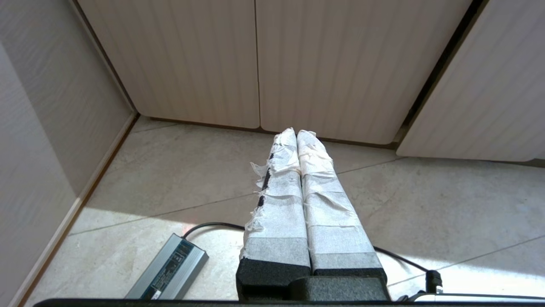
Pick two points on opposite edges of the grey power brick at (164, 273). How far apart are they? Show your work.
Physical size ≈ 11.2 cm
Endpoints: (150, 263), (187, 291)
Size in the image = √((187 − 150)² + (291 − 263)²) = 46 px
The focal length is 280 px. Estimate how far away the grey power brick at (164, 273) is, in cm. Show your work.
Depth = focal length × physical size / size in the image = 280 × 11.2 / 46 = 68.2 cm
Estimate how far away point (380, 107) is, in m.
0.784
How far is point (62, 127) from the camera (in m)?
0.731
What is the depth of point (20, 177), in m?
0.643
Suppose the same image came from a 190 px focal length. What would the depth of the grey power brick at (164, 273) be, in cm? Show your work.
Depth = focal length × physical size / size in the image = 190 × 11.2 / 46 = 46.3 cm
